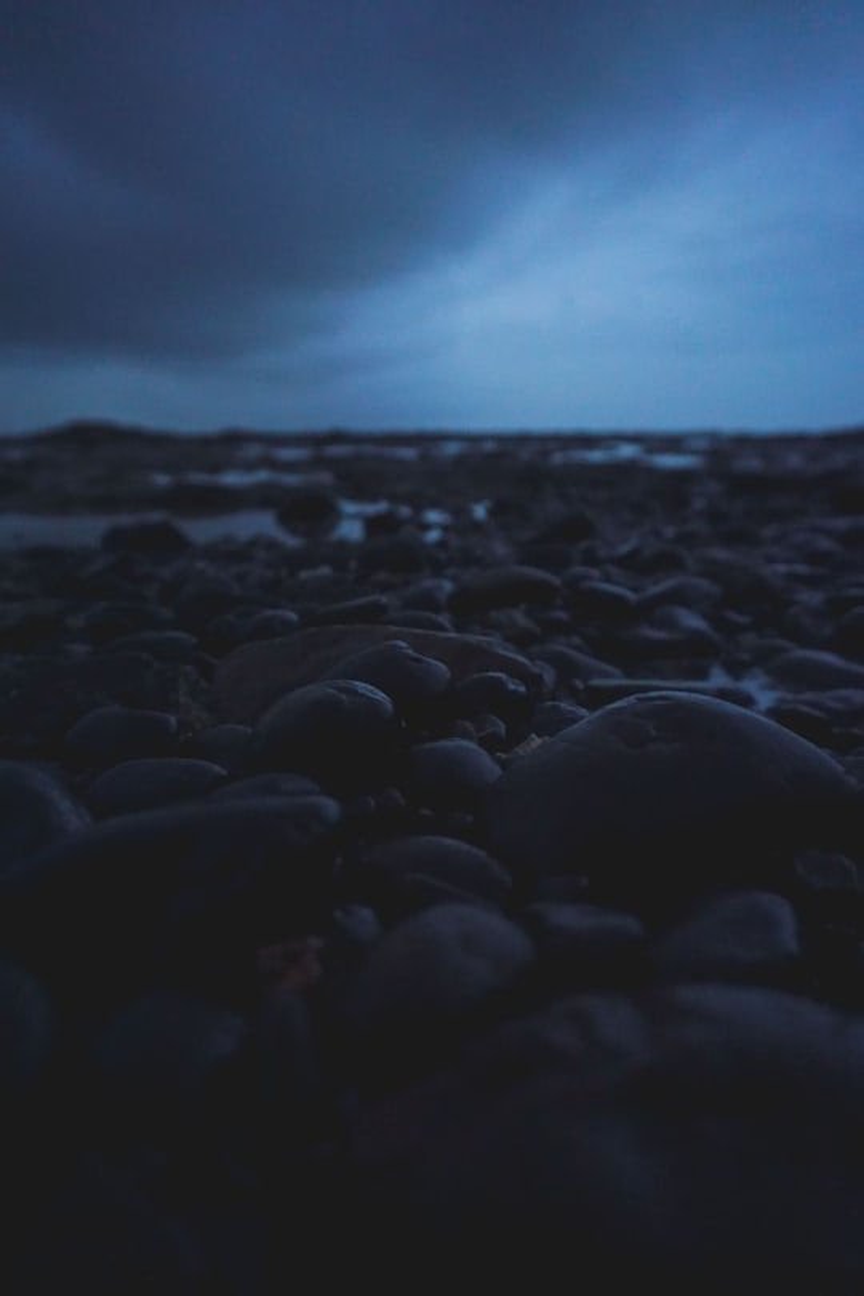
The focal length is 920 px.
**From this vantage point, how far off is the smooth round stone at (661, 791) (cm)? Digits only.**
55.6

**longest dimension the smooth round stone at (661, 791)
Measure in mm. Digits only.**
220

